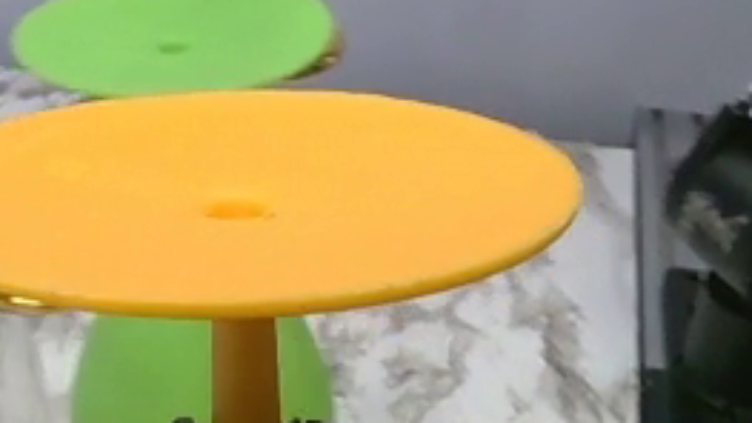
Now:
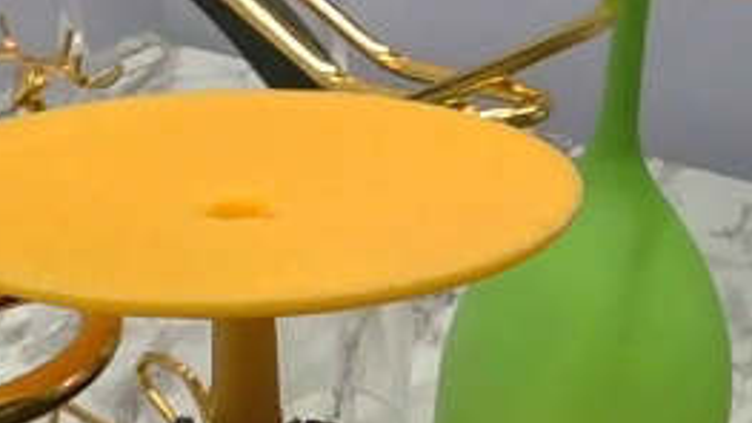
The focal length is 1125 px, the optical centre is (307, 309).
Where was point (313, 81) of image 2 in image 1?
out of view
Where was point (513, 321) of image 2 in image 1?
[126, 387]
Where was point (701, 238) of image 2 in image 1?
hidden
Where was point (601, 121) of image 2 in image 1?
hidden
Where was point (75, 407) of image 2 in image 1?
out of view
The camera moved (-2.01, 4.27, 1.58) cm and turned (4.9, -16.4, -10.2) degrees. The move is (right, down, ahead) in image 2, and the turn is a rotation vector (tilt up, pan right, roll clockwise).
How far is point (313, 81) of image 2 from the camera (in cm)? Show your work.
Same point in image 1: out of view, so can't triangulate
Depth ~ 20.3 cm
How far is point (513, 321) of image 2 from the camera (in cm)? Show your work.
Same point in image 1: (126, 387)
Lens distortion: small
With the camera's turn undone = (126, 387) rotated by (-4.9, 16.4, 10.2) degrees = (429, 479)
Parallax in y = 479 - 321 = 158 px
Pixels from centre = 479 - 309 = 170 px
Depth = (focal length * move down - pixels from centre * move ahead) / parallax = (1125 * 4.27 - 170 * 1.58) / 158 = (4803.75 - 268.6) / 158 = 4535.15 / 158 = 28.7 cm
